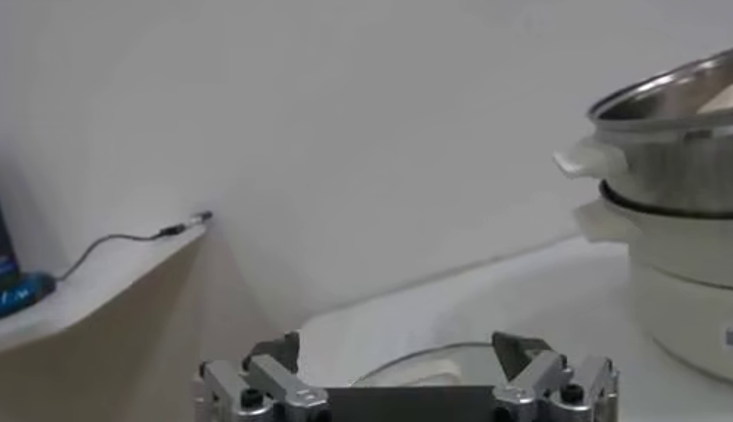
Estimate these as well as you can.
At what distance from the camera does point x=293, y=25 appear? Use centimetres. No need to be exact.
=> 70 cm.
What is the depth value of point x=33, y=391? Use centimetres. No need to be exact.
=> 88 cm.
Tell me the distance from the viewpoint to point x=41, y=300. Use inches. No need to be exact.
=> 22 in.
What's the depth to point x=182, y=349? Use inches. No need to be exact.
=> 33 in.
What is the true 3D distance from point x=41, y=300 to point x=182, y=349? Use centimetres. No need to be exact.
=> 32 cm.
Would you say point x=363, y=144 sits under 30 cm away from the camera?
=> Nope.
